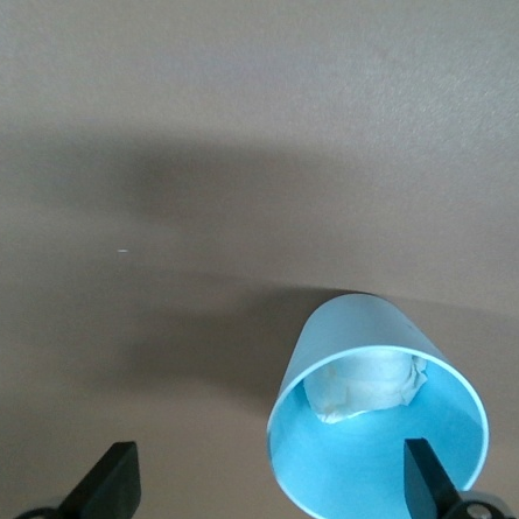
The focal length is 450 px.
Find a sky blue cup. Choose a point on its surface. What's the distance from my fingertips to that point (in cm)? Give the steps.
Where the fingertips would meet: pixel (272, 446), depth ≈ 16.4 cm
Sky blue cup: pixel (339, 469), depth ≈ 19.0 cm
Ahead = object depth - fingertip depth = 19.0 - 16.4 = 2.6 cm
Right of the fingertips ≈ 2.7 cm
Down from the fingertips ≈ 1.9 cm
Distance = sqrt(ahead^2 + right^2 + down^2) = sqrt(2.6^2 + 2.7^2 + 1.9^2) = 4.2 cm
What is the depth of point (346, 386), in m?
0.22
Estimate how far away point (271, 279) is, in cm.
22.1
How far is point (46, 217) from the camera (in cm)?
21.4
